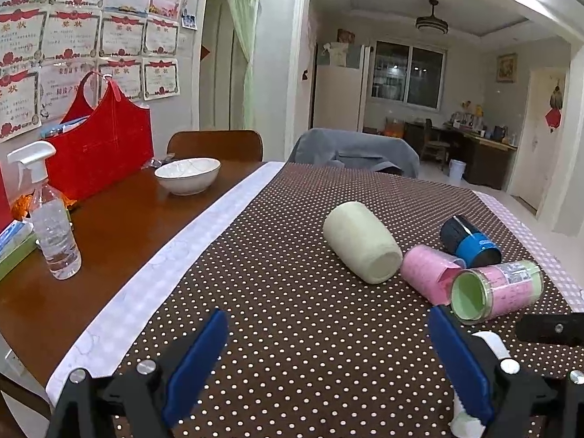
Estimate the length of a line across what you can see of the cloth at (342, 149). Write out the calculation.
True span ≈ 50.0 cm
Endpoints: (295, 143), (419, 159)
Span in the image = √((419 − 295)² + (159 − 143)²) = 125 px
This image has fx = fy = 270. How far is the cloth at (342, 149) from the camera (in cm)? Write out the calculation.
Distance = focal length × true span / span in the image = 270 × 50.0 / 125 = 108.0 cm
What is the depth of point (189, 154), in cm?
98.2
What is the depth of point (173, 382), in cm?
6.4
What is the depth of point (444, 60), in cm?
393.9
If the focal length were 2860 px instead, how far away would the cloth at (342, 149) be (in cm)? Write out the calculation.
Distance = focal length × true span / span in the image = 2860 × 50.0 / 125 = 1144.0 cm
